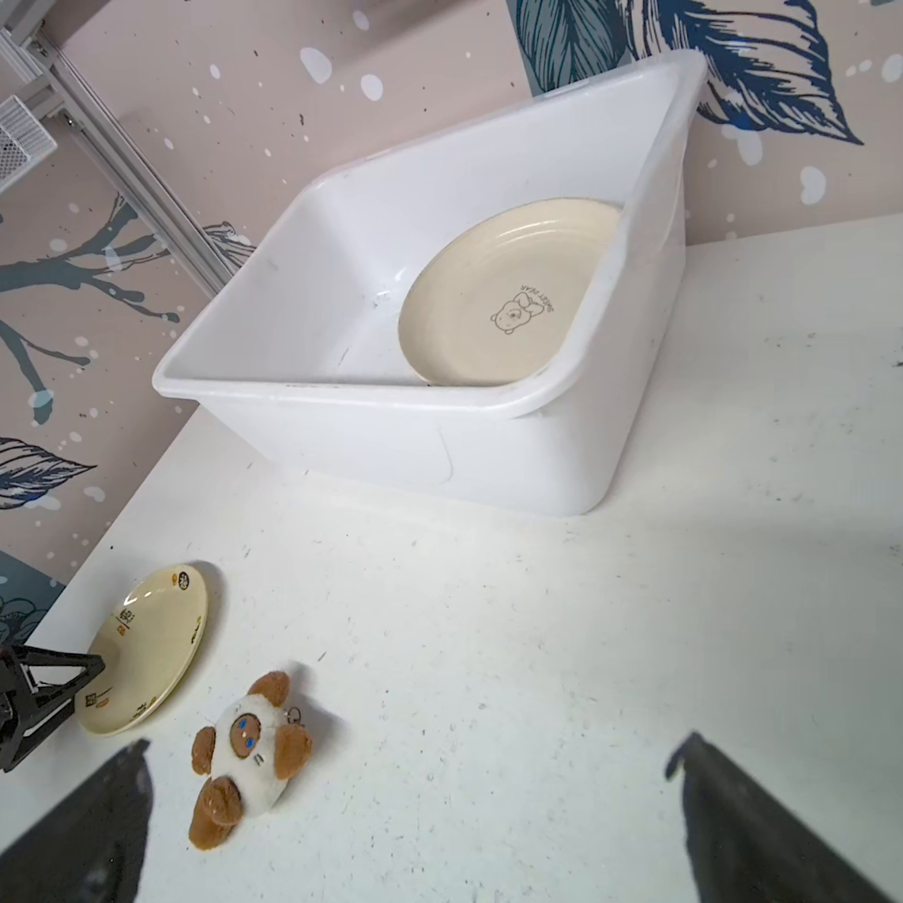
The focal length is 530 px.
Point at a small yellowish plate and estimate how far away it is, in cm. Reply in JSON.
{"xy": [148, 637], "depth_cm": 50.9}
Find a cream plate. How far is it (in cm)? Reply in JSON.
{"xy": [491, 304], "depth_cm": 45.0}
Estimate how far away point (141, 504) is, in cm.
68.0
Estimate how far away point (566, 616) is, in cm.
33.2
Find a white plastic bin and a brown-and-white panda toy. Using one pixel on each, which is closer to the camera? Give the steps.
White plastic bin: pixel (286, 357), depth ≈ 59.4 cm
Brown-and-white panda toy: pixel (254, 748), depth ≈ 34.5 cm
Comparison: 34.5 < 59.4
Closer to the camera: brown-and-white panda toy
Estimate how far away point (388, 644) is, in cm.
38.2
